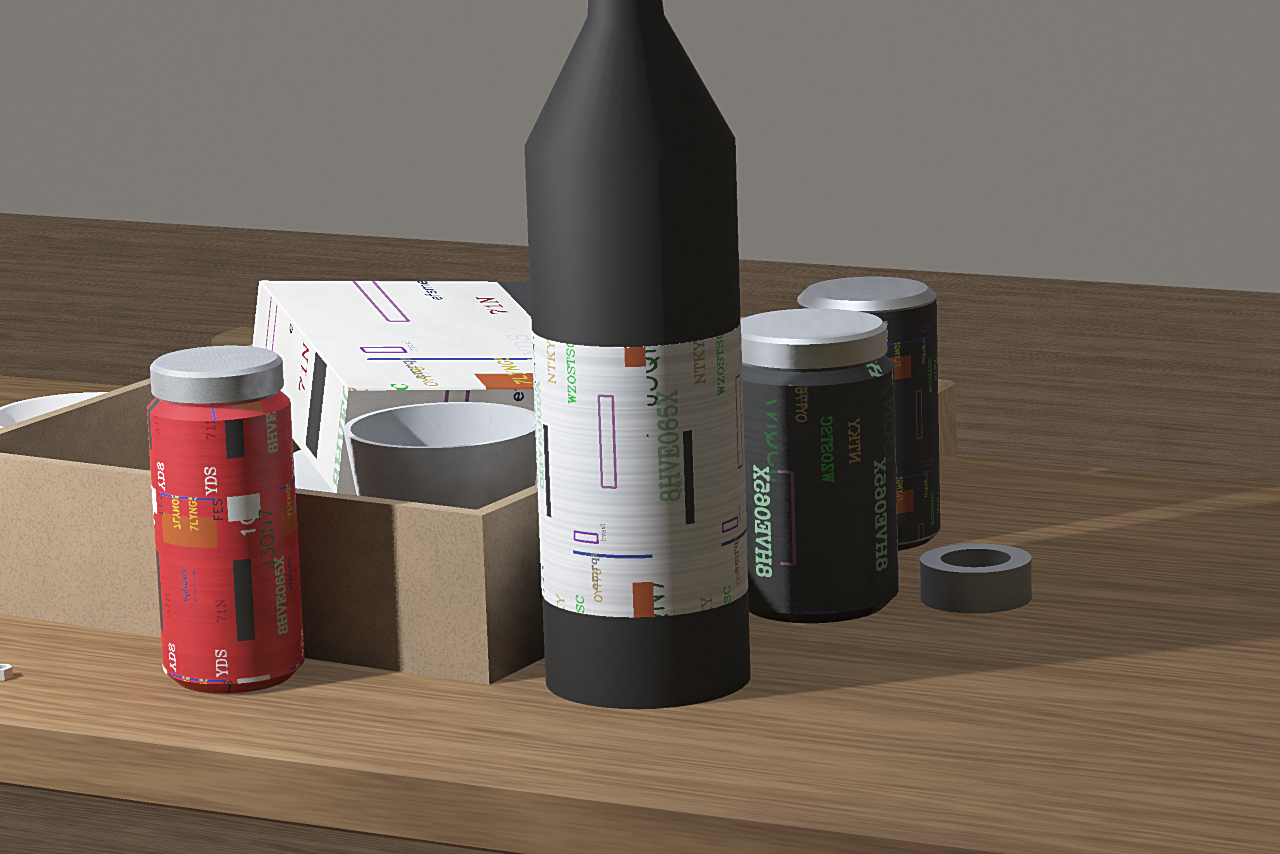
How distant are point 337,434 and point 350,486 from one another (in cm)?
2.5

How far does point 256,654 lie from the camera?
69.32 inches

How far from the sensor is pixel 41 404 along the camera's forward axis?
2178 mm

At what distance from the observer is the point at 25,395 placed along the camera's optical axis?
2.353 meters

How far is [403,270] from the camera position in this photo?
6.963 m

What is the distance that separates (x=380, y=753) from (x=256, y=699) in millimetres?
99

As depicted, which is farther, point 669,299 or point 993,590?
point 993,590

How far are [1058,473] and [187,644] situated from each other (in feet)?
1.739

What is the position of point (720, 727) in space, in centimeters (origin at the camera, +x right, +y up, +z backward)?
(3.3, -12.4, -169.8)

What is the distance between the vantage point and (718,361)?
1.708 m

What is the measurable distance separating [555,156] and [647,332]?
0.266 ft

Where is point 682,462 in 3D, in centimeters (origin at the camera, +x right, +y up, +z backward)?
(1.8, -1.5, -170.5)

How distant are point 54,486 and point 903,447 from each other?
15.63 inches

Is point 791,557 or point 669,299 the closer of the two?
point 669,299

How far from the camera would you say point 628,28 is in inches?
66.42

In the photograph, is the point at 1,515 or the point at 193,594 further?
the point at 1,515

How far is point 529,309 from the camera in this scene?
80.72 inches

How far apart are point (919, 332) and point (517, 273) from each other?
4982 millimetres

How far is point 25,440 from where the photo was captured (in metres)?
1.946

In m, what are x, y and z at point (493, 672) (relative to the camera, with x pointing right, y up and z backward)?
(-0.063, -0.105, -1.770)

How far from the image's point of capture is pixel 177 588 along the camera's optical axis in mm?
1758
